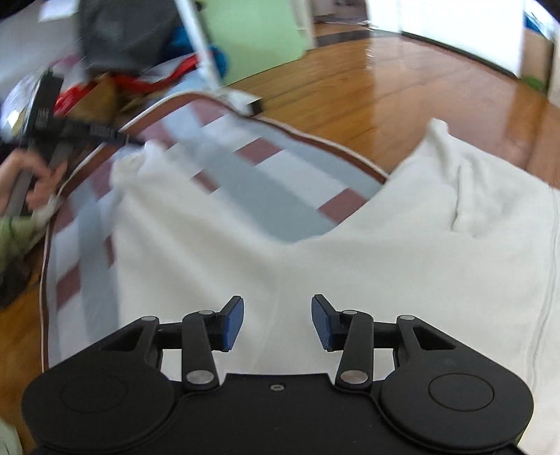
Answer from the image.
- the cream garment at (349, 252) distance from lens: 0.248 m
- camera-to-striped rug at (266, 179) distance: 0.371 m
